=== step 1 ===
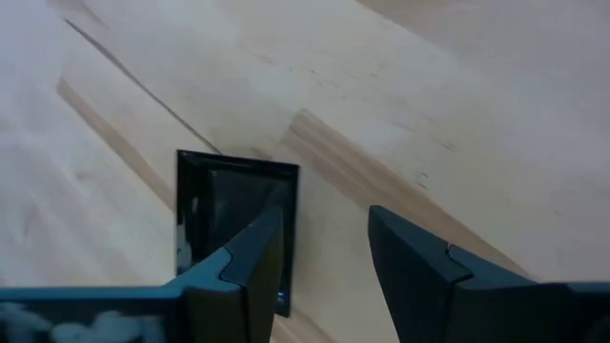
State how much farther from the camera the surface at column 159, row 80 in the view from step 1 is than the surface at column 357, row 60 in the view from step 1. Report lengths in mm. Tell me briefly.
Roughly 46 mm farther from the camera.
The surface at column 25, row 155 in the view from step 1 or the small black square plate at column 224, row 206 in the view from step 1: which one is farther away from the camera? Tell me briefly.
The surface at column 25, row 155 in the view from step 1 is the farther one.
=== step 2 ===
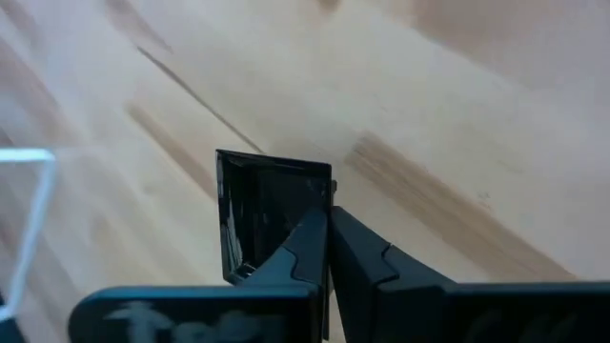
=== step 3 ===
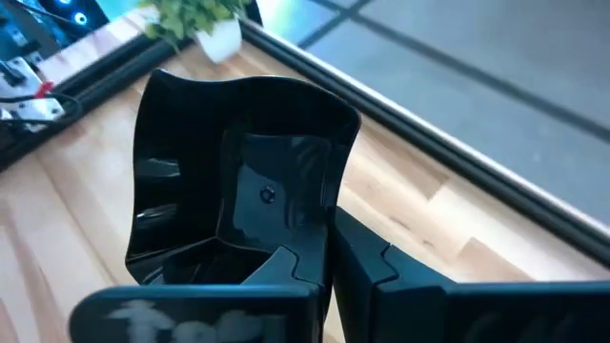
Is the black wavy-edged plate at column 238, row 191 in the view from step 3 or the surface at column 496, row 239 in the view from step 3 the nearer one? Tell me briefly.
Should be the black wavy-edged plate at column 238, row 191 in the view from step 3.
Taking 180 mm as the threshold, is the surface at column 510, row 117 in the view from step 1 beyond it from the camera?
no
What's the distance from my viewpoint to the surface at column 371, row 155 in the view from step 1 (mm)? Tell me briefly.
Roughly 119 mm from the viewpoint.
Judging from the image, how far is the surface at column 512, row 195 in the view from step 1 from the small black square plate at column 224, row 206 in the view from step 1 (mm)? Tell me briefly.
Close to 113 mm.
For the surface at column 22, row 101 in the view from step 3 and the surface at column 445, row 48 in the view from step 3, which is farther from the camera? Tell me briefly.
The surface at column 445, row 48 in the view from step 3 is farther.
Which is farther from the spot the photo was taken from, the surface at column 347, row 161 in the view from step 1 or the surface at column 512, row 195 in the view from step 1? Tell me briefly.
Probably the surface at column 347, row 161 in the view from step 1.
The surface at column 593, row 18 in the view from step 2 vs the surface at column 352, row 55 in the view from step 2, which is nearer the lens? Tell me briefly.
Going with the surface at column 593, row 18 in the view from step 2.
